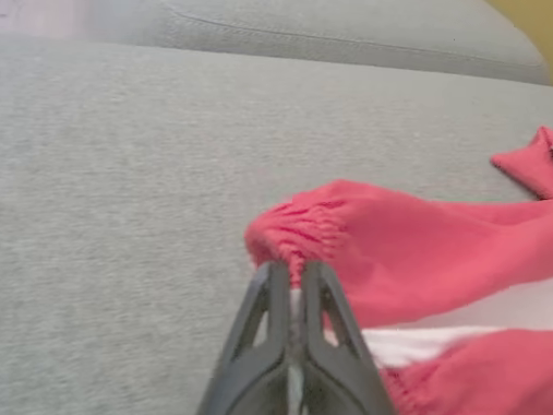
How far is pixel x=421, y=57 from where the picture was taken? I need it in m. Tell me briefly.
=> Approximately 0.639 m.
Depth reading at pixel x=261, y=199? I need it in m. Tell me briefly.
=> Depth: 0.243 m.
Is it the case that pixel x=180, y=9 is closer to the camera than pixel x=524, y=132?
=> no
